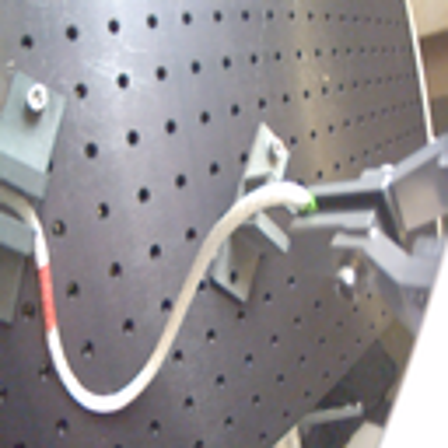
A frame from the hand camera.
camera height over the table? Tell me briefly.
It's 18.6 centimetres up.
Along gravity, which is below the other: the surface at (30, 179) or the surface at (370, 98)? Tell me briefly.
The surface at (370, 98) is lower.
